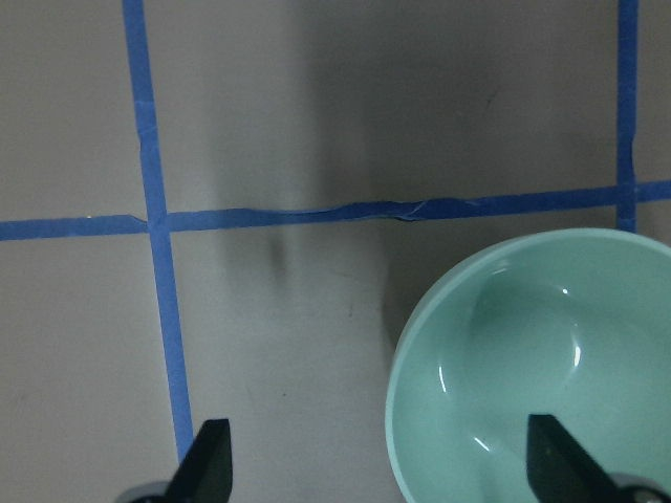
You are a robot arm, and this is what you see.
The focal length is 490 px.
Question: Checking: how far is the spot at (553, 145) from my camera right now?
Options: 12.6 centimeters | 6.5 centimeters | 24.3 centimeters
Answer: 24.3 centimeters

Question: Checking: how far is the spot at (225, 147) from my camera right now?
Options: 10.5 centimeters | 15.9 centimeters | 24.1 centimeters
Answer: 24.1 centimeters

Question: Checking: how far is the spot at (194, 241) from my camera right now?
Options: 12.1 centimeters | 5.9 centimeters | 2.9 centimeters | 24.9 centimeters
Answer: 24.9 centimeters

Question: Checking: how far is the spot at (361, 233) from my camera right now?
Options: 39.9 centimeters | 24.9 centimeters | 9.8 centimeters | 15.6 centimeters
Answer: 24.9 centimeters

Question: Checking: how far is the spot at (461, 228) from my camera right now?
Options: 40.8 centimeters | 66.6 centimeters | 15.3 centimeters | 25.0 centimeters
Answer: 25.0 centimeters

Question: Checking: how far is the spot at (168, 353) from my camera right now?
Options: 12.5 centimeters | 53.4 centimeters | 110.4 centimeters | 25.9 centimeters
Answer: 25.9 centimeters

Question: How much distance separates the camera from the spot at (230, 288)?
Options: 112.9 centimeters | 53.5 centimeters | 25.3 centimeters
Answer: 25.3 centimeters

Question: Now find how far the spot at (361, 233) is from the spot at (168, 353).
Options: 17.6 centimeters | 12.1 centimeters
Answer: 12.1 centimeters

